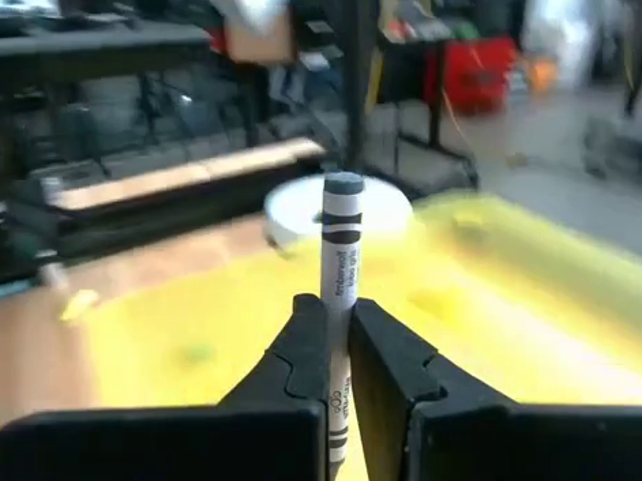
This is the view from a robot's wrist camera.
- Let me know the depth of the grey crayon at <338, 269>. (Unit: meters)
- 0.095 meters
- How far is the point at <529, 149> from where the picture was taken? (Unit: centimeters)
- 311.2 centimeters
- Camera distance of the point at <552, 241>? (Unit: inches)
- 10.5 inches
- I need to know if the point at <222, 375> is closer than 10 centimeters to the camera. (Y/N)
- N
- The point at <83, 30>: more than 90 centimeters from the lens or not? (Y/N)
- N
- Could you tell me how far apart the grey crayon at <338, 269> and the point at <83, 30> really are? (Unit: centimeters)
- 80.1 centimeters
